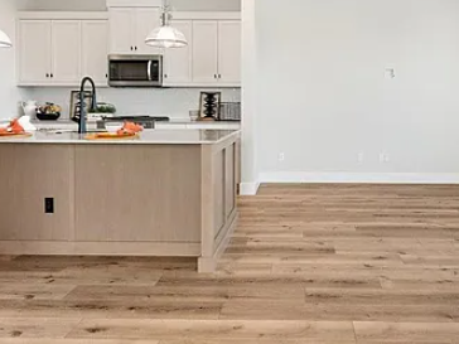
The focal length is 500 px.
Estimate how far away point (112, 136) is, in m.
3.489
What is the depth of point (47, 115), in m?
6.543
